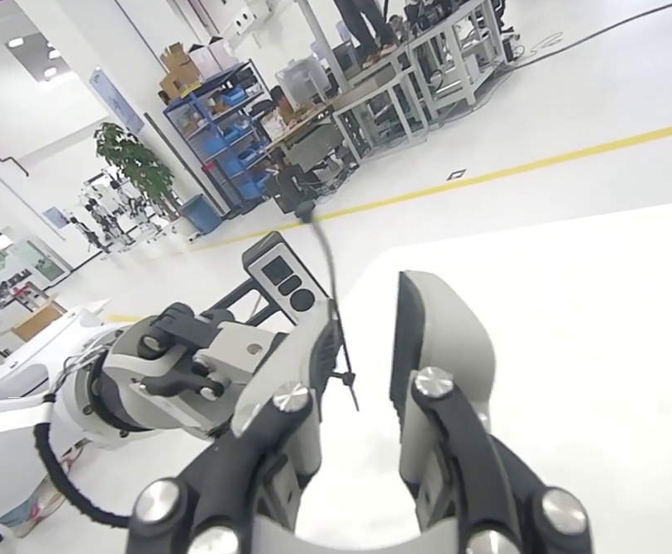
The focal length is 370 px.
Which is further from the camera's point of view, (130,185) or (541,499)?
(130,185)

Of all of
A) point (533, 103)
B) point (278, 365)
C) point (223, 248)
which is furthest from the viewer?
point (223, 248)

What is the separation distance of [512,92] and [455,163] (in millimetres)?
1270

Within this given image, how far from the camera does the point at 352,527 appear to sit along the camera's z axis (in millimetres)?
332

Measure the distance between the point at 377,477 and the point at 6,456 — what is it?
290 millimetres

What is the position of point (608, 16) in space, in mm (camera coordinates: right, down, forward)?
(2599, -2458, 3506)

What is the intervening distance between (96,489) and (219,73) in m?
4.951

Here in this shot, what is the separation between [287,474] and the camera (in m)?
0.076

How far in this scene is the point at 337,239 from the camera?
116.17 inches

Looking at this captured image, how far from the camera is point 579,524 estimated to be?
59 millimetres

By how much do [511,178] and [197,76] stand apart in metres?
4.454

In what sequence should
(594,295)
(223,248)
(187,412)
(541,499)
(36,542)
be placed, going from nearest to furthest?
(541,499) < (187,412) < (594,295) < (36,542) < (223,248)

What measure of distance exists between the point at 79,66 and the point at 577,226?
6.316 meters

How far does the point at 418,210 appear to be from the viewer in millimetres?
2570

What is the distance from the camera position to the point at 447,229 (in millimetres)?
2115

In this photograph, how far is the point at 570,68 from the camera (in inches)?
123.09

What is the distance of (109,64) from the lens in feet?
16.059

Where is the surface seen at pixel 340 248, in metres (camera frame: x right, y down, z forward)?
(0.050, -0.194, 2.768)

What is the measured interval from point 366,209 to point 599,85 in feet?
6.020

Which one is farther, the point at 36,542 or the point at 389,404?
the point at 36,542

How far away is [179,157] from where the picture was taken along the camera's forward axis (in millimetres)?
5369

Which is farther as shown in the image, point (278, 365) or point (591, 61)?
point (591, 61)

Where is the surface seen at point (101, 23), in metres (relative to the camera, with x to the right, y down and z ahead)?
(-2.811, -3.039, 4.857)
